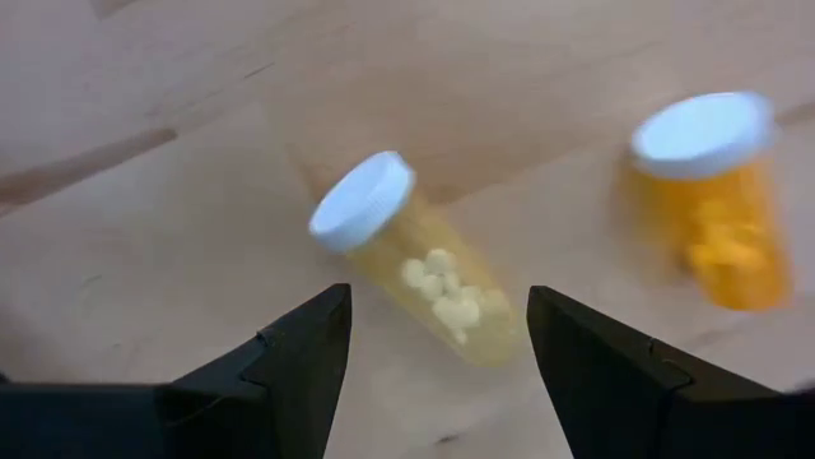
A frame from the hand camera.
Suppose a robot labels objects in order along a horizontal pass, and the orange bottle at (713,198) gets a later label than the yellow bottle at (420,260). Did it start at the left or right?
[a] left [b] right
[a] left

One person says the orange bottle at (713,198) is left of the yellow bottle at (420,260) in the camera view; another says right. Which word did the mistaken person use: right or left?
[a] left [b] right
[a] left

